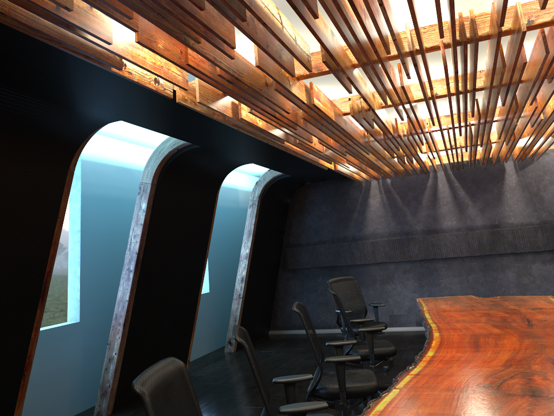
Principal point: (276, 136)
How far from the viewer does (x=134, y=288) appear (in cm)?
580

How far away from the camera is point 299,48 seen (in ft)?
10.3

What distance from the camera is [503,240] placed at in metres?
8.74

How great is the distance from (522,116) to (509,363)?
137 inches

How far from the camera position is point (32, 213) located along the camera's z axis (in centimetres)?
430

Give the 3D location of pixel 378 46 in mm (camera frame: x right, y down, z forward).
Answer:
(689, -606, 3205)

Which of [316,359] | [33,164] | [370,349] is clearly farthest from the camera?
[370,349]

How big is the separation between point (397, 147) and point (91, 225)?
429cm

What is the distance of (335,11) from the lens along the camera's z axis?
8.65 feet

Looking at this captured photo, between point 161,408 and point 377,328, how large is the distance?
353 centimetres

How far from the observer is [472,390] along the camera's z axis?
9.14 ft

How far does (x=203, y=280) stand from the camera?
287 inches

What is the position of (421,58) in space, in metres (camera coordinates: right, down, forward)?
(1.54, -0.84, 5.05)

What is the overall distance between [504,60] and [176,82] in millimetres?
2460

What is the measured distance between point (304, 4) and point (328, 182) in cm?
800

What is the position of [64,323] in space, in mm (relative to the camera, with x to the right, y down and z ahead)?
(-2651, 2330, 5923)

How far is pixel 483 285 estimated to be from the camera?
28.7 feet

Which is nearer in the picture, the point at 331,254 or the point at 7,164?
the point at 7,164

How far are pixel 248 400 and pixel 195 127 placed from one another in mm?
3376

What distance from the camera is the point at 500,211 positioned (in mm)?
8867

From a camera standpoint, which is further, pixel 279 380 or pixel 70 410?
pixel 70 410

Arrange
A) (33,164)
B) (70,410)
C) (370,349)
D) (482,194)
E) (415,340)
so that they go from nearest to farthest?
1. (33,164)
2. (370,349)
3. (70,410)
4. (415,340)
5. (482,194)
